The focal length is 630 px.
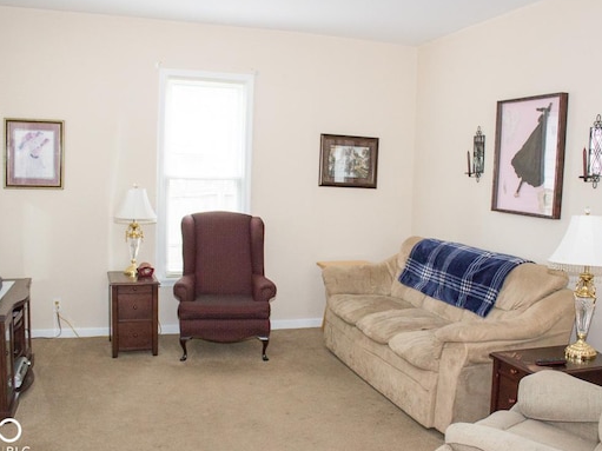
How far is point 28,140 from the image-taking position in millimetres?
5095

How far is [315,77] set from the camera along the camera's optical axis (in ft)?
18.7

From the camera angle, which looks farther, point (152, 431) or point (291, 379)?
point (291, 379)

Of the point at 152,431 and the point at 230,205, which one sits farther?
the point at 230,205

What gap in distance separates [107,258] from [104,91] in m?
1.37

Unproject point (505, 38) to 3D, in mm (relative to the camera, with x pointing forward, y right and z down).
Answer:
(4628, 1510, -1380)

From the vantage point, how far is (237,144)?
5.62 m

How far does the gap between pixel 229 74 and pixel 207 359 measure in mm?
2400

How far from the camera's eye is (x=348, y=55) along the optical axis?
5.76 metres

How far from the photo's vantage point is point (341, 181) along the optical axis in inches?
230

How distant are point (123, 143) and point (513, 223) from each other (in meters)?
3.16

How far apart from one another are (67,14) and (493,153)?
3.51 meters

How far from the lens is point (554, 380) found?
261 centimetres

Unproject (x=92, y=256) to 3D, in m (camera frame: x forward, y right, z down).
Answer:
(5.30, -1.72, 0.25)

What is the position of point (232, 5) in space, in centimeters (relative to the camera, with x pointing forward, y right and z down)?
(470, -51, -163)

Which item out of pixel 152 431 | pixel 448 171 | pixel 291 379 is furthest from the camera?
pixel 448 171

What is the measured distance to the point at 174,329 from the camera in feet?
18.2

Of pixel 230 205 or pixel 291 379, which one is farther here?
pixel 230 205

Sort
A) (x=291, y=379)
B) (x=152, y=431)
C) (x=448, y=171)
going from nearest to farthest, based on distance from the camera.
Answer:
1. (x=152, y=431)
2. (x=291, y=379)
3. (x=448, y=171)

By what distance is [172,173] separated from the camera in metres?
5.47

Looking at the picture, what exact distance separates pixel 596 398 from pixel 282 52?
404 cm

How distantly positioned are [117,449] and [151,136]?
2802mm

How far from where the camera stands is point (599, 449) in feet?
6.58
